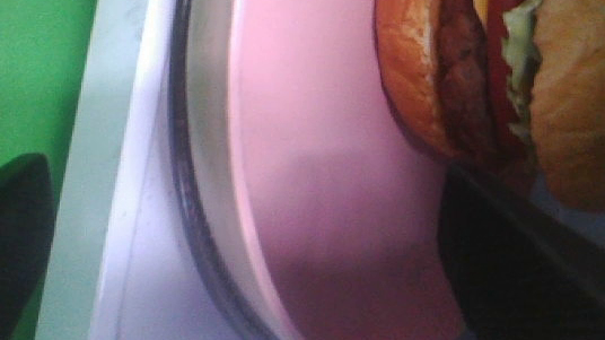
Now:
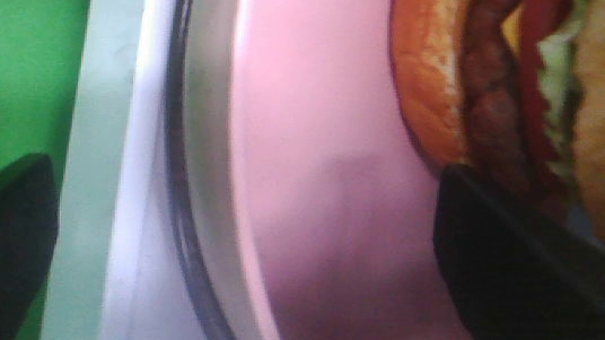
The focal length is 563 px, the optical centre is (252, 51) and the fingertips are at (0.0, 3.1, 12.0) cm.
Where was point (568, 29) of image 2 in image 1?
[530, 2]
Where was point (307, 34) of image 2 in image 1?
[298, 4]
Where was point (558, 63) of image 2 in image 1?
[520, 32]
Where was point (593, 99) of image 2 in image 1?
[548, 65]
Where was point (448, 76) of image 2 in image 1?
[425, 46]
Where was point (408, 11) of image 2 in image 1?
out of view
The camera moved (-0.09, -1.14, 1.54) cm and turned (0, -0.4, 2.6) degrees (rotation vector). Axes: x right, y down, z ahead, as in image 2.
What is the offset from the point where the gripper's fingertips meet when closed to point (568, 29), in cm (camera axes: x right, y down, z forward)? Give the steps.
Match in image 1: (530, 2)
Lens distortion: small
With the camera's turn undone = (530, 2) rotated by (0, 0.4, -2.6) degrees = (532, -11)
Disparity in y = -11 − 29 = -40 px
Pixels from centre = -11 − 51 = -62 px
Depth = (focal length × move down − pixels from centre × move ahead) ÷ disparity = (563 × (-1.14) − (-62) × 1.54) ÷ (-40) = (-641.82 − (-95.48)) ÷ (-40) = -546.34 ÷ (-40) = 13.7 cm
Right of the camera = (x − centre x) × depth ÷ focal length = (568 − 252) × 13.7 ÷ 563 = 7.7 cm
Down from the camera = (y − centre y) × depth ÷ focal length = (29 − 51) × 13.7 ÷ 563 = -0.5 cm
Offset = (right, down, depth) − fingertips = (7.7, -0.5, 13.7) − (0.0, 3.1, 12.0) = (7.7, -3.6, 1.7) cm
Would closing now pinch that exact spot? no
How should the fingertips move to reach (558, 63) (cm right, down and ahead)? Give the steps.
Match in image 1: (520, 32)
Lens distortion: small
With the camera's turn undone = (520, 32) rotated by (0, 0.4, -2.6) degrees = (524, 20)
Disparity in y = 20 − 63 = -43 px
Pixels from centre = 20 − 51 = -31 px
Depth = (focal length × move down − pixels from centre × move ahead) ÷ disparity = (563 × (-1.14) − (-31) × 1.54) ÷ (-43) = (-641.82 − (-47.74)) ÷ (-43) = -594.08 ÷ (-43) = 13.8 cm
Right of the camera = (x − centre x) × depth ÷ focal length = (558 − 252) × 13.8 ÷ 563 = 7.5 cm
Down from the camera = (y − centre y) × depth ÷ focal length = (63 − 51) × 13.8 ÷ 563 = 0.3 cm
Offset = (right, down, depth) − fingertips = (7.5, 0.3, 13.8) − (0.0, 3.1, 12.0) = (7.5, -2.8, 1.8) cm
Would closing now pinch that exact spot? no
